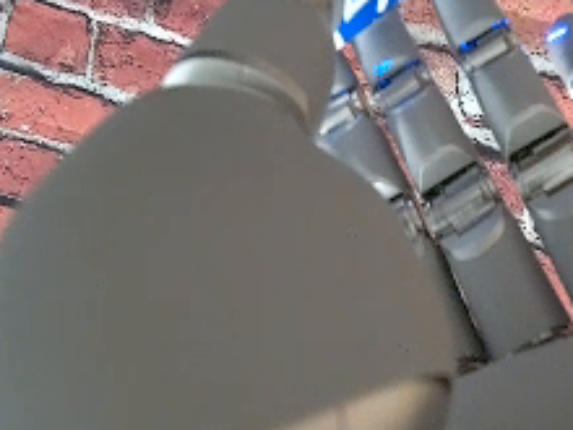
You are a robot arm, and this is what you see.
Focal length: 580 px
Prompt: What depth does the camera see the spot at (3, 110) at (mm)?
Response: The camera is 741mm from the spot at (3, 110).

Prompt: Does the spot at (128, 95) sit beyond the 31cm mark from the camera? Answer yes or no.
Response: yes

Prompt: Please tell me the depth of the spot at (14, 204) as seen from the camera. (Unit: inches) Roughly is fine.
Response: The depth is 30in.

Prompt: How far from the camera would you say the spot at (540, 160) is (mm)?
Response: Depth: 112mm.

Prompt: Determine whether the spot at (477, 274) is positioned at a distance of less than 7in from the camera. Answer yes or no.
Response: yes

